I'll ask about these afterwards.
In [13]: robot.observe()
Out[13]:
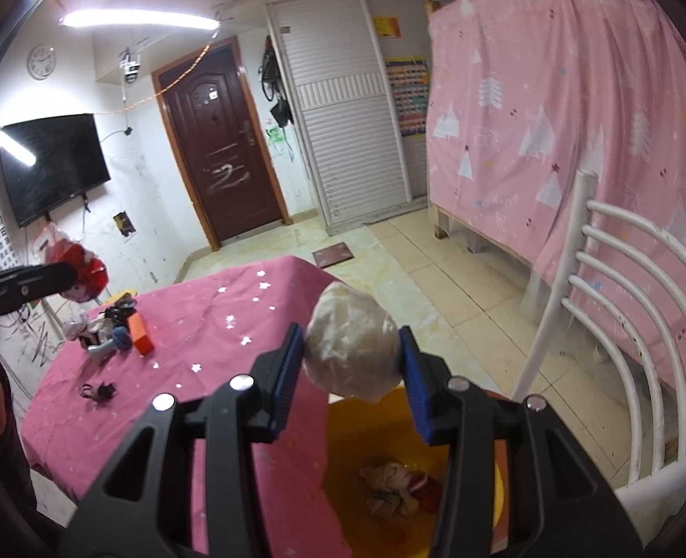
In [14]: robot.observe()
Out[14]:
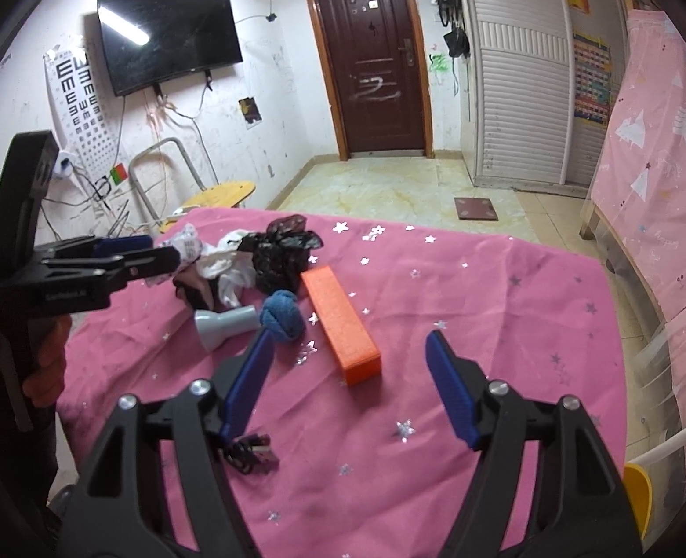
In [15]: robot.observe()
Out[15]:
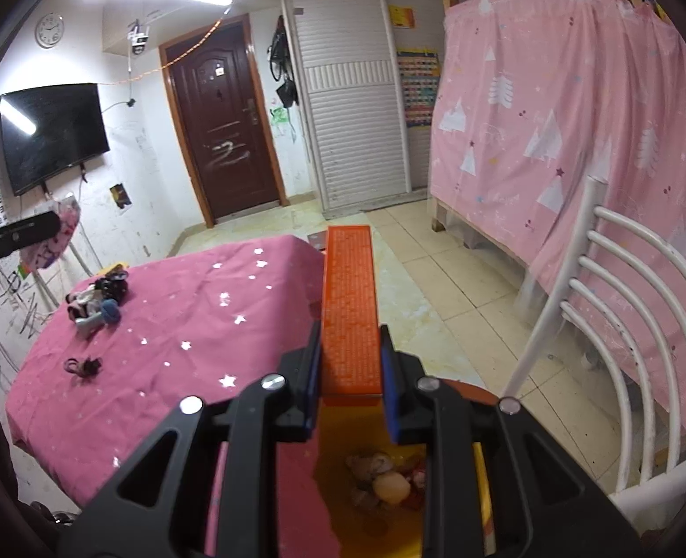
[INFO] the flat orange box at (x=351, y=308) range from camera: 11 centimeters
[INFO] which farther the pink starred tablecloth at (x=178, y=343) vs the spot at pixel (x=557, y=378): the spot at pixel (x=557, y=378)
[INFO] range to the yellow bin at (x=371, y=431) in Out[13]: 34 centimeters
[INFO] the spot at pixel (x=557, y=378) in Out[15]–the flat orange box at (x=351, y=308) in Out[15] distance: 114 centimeters
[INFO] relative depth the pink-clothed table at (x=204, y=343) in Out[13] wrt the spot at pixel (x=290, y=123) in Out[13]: -158 centimeters
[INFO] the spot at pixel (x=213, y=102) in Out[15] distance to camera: 193 centimeters
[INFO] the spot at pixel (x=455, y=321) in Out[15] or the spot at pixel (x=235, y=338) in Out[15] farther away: the spot at pixel (x=455, y=321) in Out[15]
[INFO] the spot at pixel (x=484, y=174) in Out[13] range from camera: 112 centimeters
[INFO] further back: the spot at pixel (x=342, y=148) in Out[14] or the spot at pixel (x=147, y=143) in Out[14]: the spot at pixel (x=342, y=148) in Out[14]
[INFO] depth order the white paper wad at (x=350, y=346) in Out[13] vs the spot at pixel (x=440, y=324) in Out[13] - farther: the spot at pixel (x=440, y=324) in Out[13]
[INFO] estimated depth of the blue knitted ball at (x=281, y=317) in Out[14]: 18 centimeters
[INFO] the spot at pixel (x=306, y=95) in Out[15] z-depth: 157 centimeters
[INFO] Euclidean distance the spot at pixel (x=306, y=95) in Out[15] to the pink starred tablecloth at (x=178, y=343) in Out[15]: 190 centimeters
